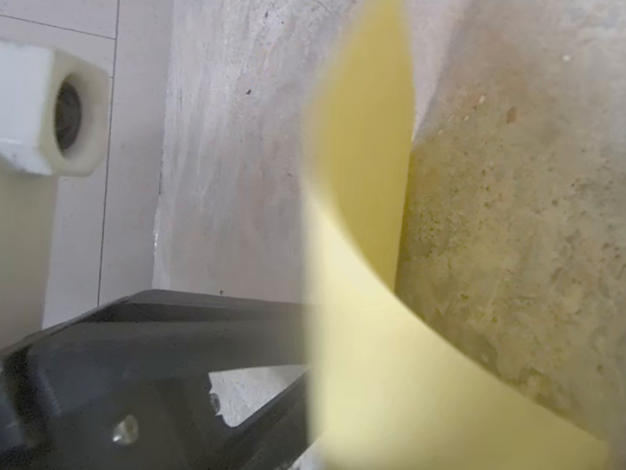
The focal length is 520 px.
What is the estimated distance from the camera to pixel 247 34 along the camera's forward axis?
1.068 feet

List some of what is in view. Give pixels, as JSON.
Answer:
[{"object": "paper", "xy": [363, 354]}]

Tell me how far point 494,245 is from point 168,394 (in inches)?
3.86

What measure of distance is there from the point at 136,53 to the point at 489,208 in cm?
59.1

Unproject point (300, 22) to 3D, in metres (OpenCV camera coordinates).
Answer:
(-0.004, -0.093, 0.250)

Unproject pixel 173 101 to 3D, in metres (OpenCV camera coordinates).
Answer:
(-0.126, -0.120, 0.541)

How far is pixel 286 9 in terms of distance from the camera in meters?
0.267

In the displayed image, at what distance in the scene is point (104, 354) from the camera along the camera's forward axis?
0.145 metres

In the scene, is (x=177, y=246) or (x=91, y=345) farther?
(x=177, y=246)

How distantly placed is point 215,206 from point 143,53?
330 mm

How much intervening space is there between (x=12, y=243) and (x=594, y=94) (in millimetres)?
159

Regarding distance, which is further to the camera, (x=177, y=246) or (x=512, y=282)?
(x=177, y=246)

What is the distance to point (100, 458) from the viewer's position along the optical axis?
15.0 cm

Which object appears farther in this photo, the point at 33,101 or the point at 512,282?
the point at 33,101

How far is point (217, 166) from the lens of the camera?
384 millimetres

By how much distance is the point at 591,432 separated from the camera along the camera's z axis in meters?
0.097

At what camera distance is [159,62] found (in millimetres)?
645

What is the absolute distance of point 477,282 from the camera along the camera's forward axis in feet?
0.426
